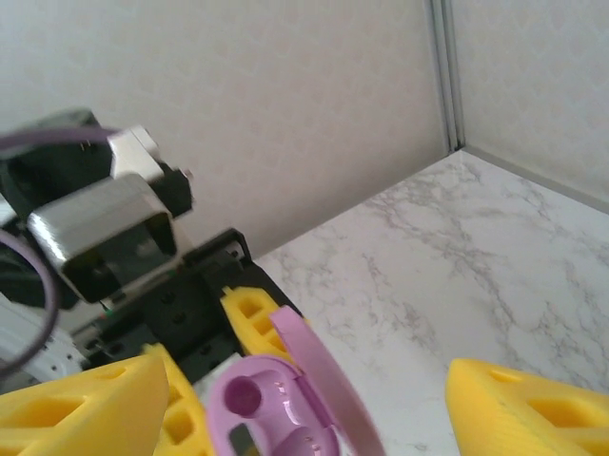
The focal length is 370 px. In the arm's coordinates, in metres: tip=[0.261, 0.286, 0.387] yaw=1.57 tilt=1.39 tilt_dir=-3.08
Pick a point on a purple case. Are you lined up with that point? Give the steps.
Purple case: pixel (292, 408)
Spot straight below the gripper: (333, 411)
Error right in the picture ≈ -0.021 m
Error up in the picture ≈ 0.015 m
Picture right, in the arm's axes = (cos(yaw), sin(yaw)) = (cos(1.57), sin(1.57)) = (0.001, 1.000)
Picture up, in the arm's axes = (-sin(yaw), cos(yaw)) = (-1.000, 0.001)
Move = error right * picture right + error up * picture up = -0.021 * (0.001, 1.000) + 0.015 * (-1.000, 0.001) = (-0.015, -0.021) m
Target = tip + move = (0.261, 0.286) + (-0.015, -0.021) = (0.246, 0.265) m
Distance to move = sqrt((-0.015)^2 + (-0.021)^2) = 0.026 m
Lined up (within 0.02 m)? 0.026 >= 0.02, so no
